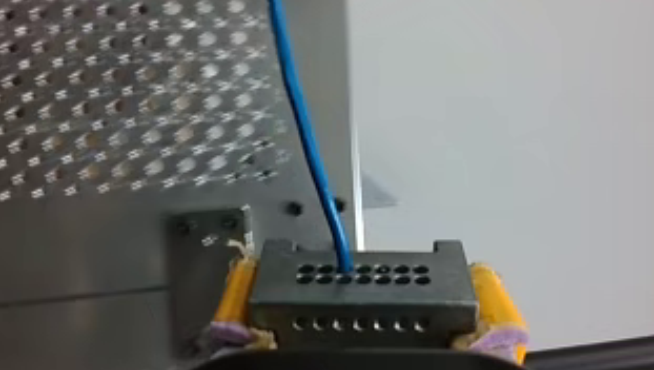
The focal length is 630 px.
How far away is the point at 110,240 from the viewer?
1.374ft

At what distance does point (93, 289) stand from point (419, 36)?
2.553 feet

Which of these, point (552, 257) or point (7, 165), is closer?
point (7, 165)

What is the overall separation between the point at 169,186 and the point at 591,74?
0.929 m

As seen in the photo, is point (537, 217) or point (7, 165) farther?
point (537, 217)

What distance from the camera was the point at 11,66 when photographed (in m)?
0.403

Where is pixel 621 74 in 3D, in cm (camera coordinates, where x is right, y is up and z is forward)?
(53.3, 20.0, 112.9)

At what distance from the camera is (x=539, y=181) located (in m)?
1.118

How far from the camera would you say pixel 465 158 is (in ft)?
3.583

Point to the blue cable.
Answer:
[299,108]

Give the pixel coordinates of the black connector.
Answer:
[360, 284]

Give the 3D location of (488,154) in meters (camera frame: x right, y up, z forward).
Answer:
(0.284, 0.054, 1.098)

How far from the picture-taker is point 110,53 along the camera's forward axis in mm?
409

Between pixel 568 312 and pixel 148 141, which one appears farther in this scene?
pixel 568 312

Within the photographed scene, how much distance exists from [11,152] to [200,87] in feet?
0.404

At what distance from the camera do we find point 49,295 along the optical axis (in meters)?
0.418

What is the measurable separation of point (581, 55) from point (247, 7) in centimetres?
86.9

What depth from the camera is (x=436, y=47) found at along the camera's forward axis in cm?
106.7

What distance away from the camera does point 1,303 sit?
415mm
